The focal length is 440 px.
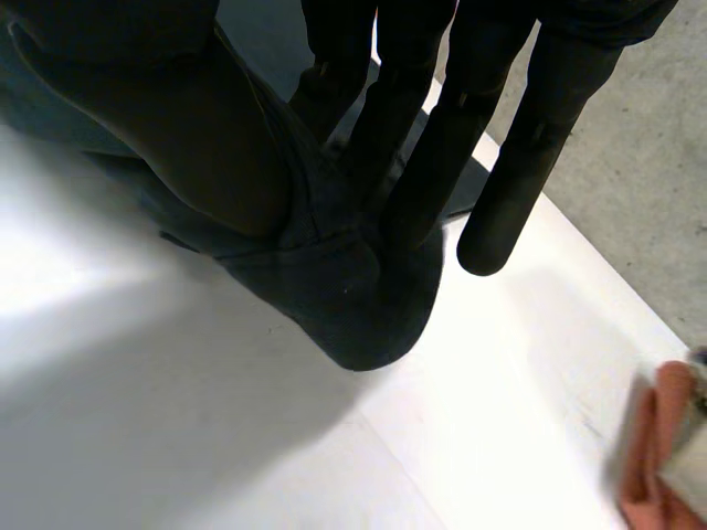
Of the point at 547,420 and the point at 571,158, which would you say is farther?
the point at 571,158

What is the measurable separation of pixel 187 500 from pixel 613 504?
0.794 feet

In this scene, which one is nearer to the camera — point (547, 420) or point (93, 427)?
point (93, 427)

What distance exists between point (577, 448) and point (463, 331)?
9.7 centimetres

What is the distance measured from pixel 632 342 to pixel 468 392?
0.31 meters

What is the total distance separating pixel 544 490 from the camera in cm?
21.9

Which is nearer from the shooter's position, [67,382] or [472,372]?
[67,382]

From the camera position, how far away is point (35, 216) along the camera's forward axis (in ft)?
0.51

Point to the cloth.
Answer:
[344, 287]

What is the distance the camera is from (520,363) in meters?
0.28

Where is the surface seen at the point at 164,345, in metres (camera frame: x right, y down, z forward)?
(-0.065, 0.029, 0.153)

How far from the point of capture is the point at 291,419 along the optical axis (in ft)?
0.54

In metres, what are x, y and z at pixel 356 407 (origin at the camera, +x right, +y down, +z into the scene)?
(0.003, 0.062, 0.184)

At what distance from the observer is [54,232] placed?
15.5 centimetres

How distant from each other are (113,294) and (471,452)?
0.17 meters

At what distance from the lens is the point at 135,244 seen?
0.17 metres

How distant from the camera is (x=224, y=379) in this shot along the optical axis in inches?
6.22

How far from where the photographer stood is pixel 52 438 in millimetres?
119
